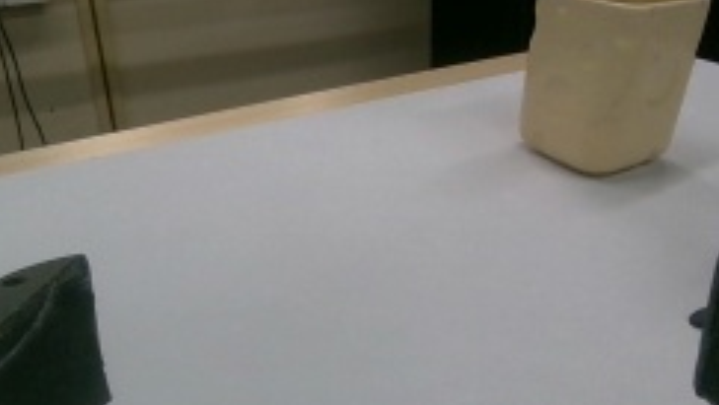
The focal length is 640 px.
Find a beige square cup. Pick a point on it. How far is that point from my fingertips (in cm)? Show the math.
Where the fingertips would meet: pixel (390, 279), depth ≈ 11.4 cm
Beige square cup: pixel (611, 57), depth ≈ 37.4 cm
Forward = object depth - fingertip depth = 37.4 - 11.4 = 26.0 cm
Right of the fingertips ≈ 15.1 cm
Down from the fingertips ≈ -11.3 cm
Distance = sqrt(forward^2 + right^2 + down^2) = sqrt(26.0^2 + 15.1^2 + (-11.3)^2) = 32.1 cm
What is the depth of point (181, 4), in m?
1.52
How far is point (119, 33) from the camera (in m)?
1.47
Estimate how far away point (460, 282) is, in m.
0.32
